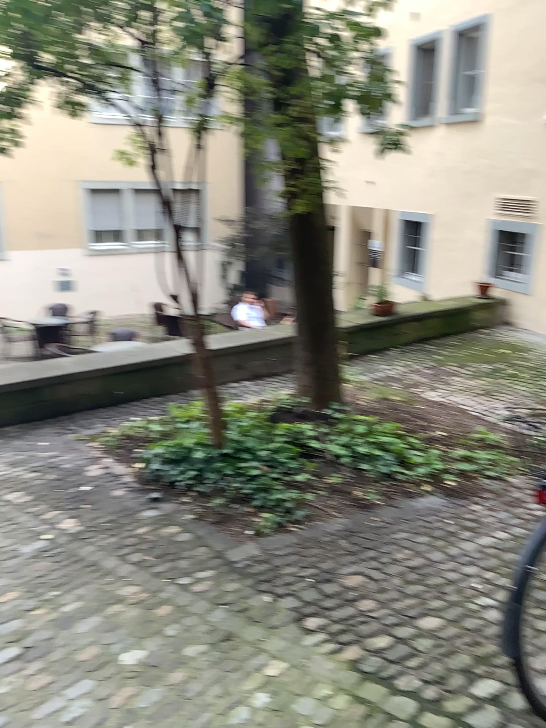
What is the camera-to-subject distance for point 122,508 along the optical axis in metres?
3.49

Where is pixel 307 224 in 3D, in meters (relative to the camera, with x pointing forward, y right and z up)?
(3.94, 0.22, 0.89)

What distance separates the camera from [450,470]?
3.93 metres

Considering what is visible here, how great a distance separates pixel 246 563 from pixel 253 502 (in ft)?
2.08

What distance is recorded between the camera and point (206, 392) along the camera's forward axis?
12.8ft

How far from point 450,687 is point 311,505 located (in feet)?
4.88

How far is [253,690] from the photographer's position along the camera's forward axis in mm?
2063

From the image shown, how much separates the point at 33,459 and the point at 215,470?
4.80 ft

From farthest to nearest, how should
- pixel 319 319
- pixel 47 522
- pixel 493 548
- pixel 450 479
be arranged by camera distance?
pixel 319 319
pixel 450 479
pixel 47 522
pixel 493 548

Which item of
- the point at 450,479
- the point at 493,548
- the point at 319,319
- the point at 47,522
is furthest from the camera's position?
the point at 319,319

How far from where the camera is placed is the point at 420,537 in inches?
123

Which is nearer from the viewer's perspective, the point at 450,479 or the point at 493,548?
the point at 493,548

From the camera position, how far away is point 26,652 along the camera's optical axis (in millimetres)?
2289

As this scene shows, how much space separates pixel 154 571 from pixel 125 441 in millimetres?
1898

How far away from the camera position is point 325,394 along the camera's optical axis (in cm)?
468

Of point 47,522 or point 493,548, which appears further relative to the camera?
point 47,522

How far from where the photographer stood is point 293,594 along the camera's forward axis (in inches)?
103

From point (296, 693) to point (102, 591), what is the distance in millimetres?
1032

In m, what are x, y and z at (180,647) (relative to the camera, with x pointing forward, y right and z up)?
(2.29, -0.34, -1.04)

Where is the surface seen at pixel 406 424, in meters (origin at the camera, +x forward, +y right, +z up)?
(4.53, 0.98, -0.44)

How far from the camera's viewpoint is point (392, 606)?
252 centimetres

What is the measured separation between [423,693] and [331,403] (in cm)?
279
